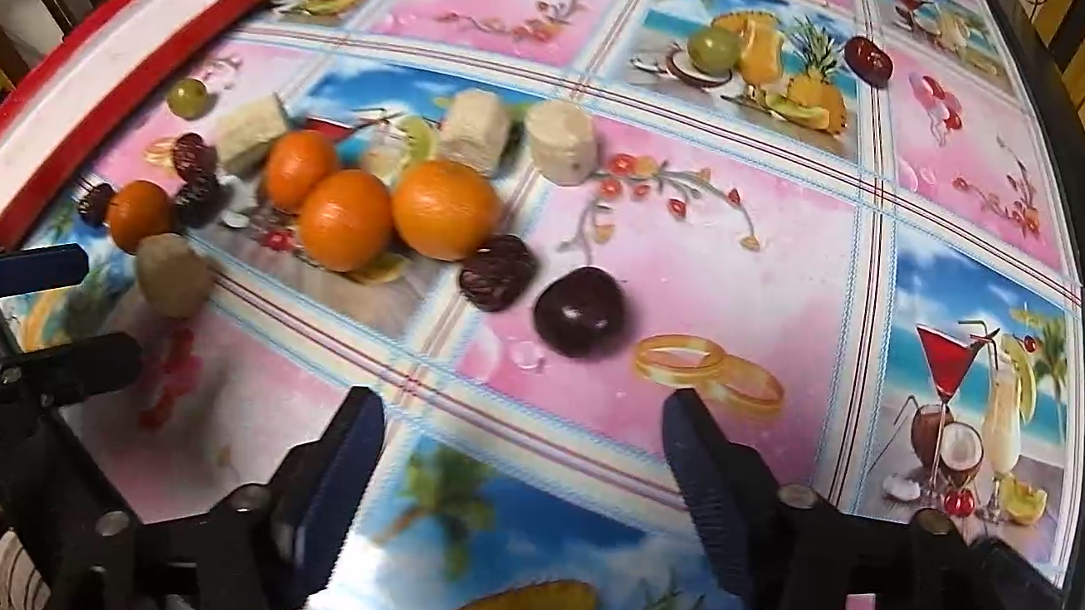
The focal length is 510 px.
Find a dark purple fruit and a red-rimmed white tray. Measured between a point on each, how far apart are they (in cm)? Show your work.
Dark purple fruit: pixel (580, 315), depth ≈ 15.3 cm
Red-rimmed white tray: pixel (178, 4), depth ≈ 33.3 cm
Gap across the image ≈ 40.4 cm
Depth gap = 33.3 - 15.3 = 18.0 cm
Total distance = √(gap across the image² + depth gap²) = √(40.4² + 18.0²) = 44.2 cm
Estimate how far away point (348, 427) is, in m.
0.094
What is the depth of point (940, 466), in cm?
12.9
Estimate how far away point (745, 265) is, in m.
0.178
